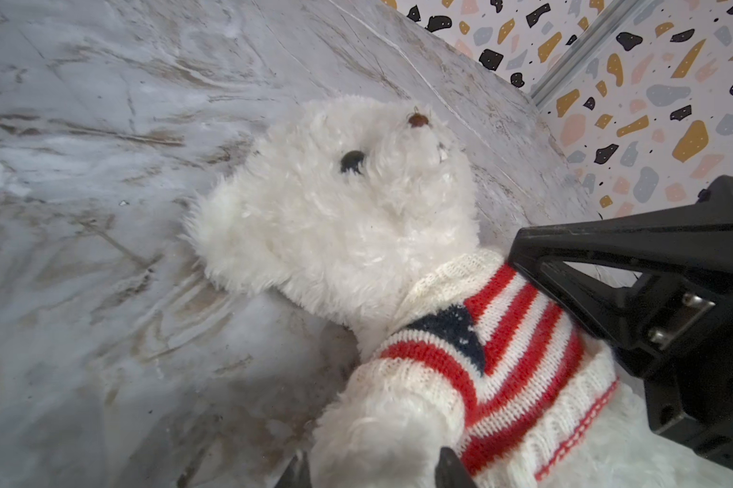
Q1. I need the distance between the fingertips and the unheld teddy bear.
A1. 95 mm

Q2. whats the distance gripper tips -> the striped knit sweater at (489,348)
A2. 68 mm

